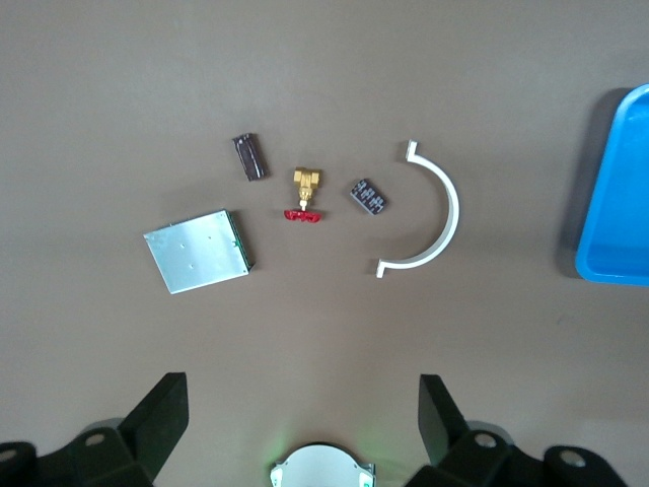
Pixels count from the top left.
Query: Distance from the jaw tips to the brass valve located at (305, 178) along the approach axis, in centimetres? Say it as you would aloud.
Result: Thirty-nine centimetres.
